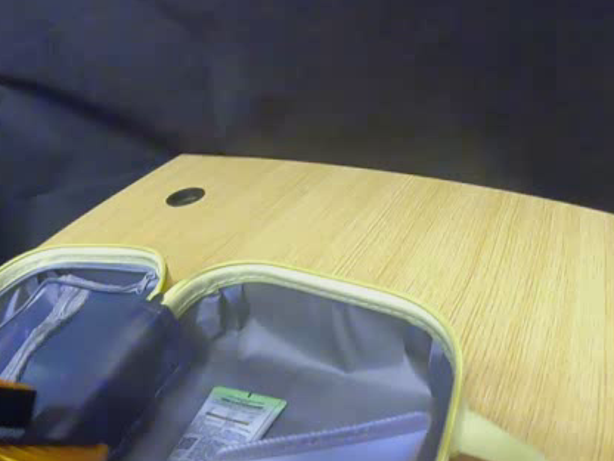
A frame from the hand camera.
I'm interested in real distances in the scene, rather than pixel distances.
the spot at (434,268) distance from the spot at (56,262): 0.35 metres.
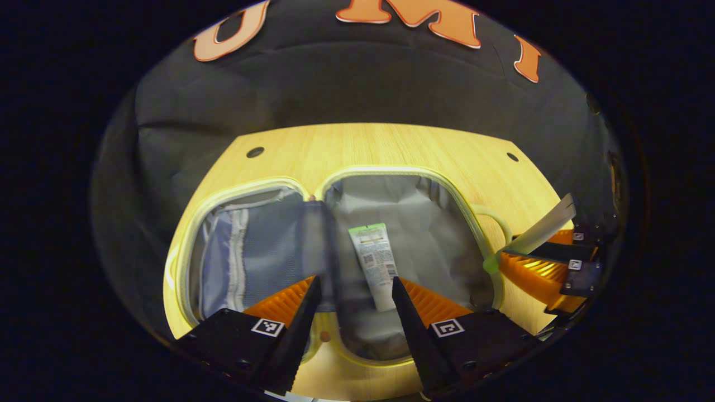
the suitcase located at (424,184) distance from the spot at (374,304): 0.24 metres.
